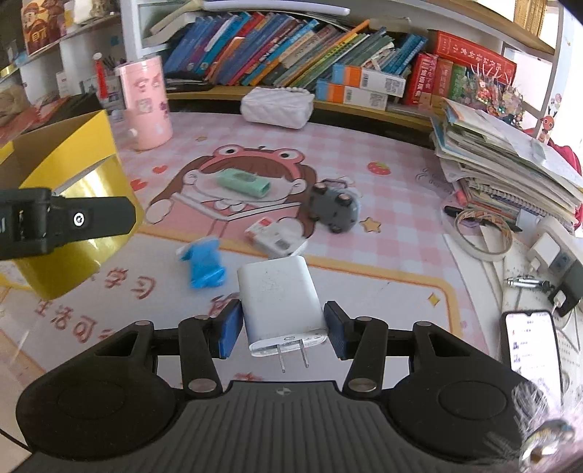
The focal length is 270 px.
Sorting by position in the frame with the highest in the image listed first, which of the white charger or the stapler comes first? Return JSON.
=> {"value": "the stapler"}
If the camera moved only as far as the white charger is away, would it still fall short of the stapler? Return JSON.
=> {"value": "yes"}
Cropping in from just one edge, from which edge, bottom or top, would the stapler survive longer than the white charger? Return JSON.
=> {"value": "bottom"}
